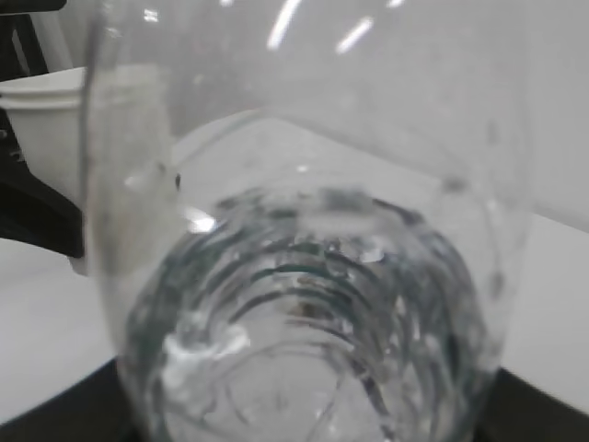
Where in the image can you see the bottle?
(304, 276)

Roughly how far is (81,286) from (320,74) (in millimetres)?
350

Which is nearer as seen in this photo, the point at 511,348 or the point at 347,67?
the point at 511,348

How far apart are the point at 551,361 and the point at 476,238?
5.90 inches

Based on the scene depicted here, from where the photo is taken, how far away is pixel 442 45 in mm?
491

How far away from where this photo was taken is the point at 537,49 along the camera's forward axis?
1.504ft

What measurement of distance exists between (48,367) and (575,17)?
56.6 cm

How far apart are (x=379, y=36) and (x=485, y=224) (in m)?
0.24

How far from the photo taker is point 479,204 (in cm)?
50.7

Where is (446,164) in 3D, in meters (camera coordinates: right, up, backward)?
(0.169, 0.045, -0.510)

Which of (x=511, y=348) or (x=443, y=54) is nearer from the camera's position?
(x=511, y=348)

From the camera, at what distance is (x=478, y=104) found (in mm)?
500

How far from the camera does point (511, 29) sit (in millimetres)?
477

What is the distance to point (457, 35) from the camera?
48.7 cm

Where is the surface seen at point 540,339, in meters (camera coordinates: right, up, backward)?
(0.204, -0.113, -0.381)

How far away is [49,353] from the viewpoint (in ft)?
1.32

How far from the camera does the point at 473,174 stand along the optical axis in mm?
511
